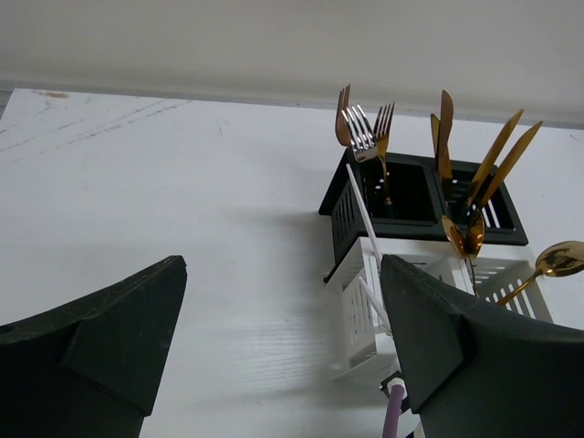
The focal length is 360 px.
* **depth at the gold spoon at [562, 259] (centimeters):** 32.3
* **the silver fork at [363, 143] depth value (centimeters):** 36.1
